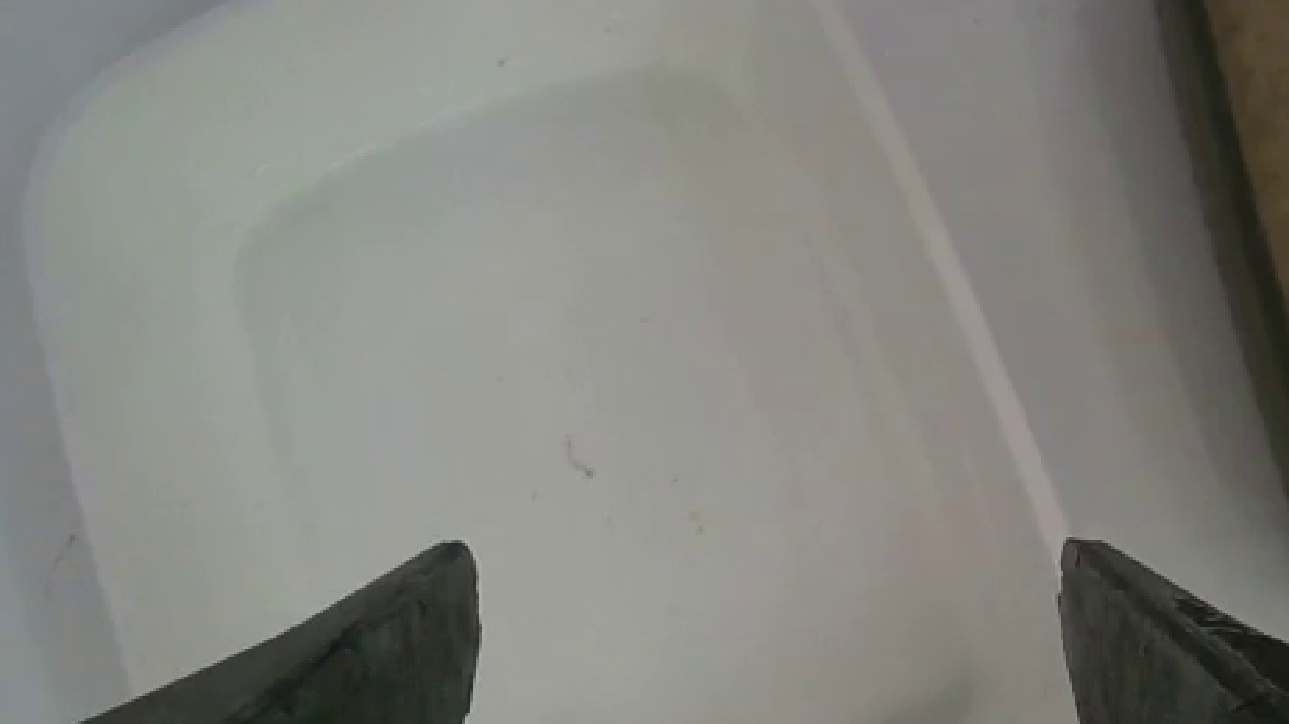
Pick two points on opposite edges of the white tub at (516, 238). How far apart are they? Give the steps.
True span ≈ 28.0 cm
Opposite edges: (132, 676), (976, 314)
Apparent span = sqrt((976 - 132)^2 + (676 - 314)^2) = 918 px
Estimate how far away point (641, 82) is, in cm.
42.8
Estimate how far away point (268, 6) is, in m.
0.359
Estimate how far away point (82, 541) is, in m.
0.409
